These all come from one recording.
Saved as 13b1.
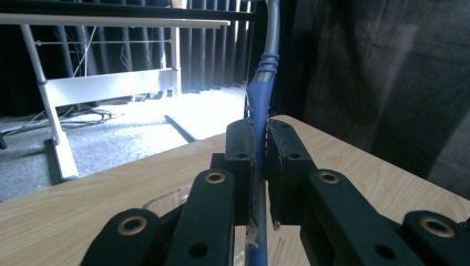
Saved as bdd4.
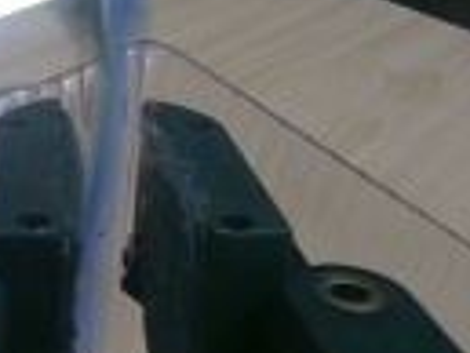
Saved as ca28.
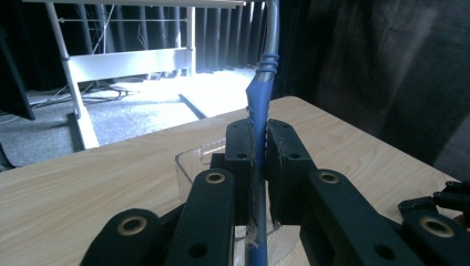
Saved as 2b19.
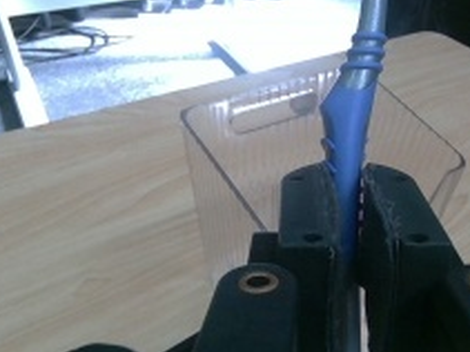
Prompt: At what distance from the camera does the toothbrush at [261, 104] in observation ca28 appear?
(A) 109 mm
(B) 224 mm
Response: A

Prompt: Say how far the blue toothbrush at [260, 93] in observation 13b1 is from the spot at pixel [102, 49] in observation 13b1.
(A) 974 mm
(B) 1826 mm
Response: B

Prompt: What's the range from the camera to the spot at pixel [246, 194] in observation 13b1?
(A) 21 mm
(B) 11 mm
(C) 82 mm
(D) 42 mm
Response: C

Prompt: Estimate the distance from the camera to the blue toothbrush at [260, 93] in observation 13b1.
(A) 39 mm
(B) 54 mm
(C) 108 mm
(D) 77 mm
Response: C

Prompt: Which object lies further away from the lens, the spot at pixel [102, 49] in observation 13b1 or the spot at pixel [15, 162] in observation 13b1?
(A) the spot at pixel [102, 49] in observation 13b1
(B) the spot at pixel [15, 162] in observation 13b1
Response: A

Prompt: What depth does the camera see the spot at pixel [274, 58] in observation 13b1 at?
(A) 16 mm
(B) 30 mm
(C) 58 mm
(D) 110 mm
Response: D

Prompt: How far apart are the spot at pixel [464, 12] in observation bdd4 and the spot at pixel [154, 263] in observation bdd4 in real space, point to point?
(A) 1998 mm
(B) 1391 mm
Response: B

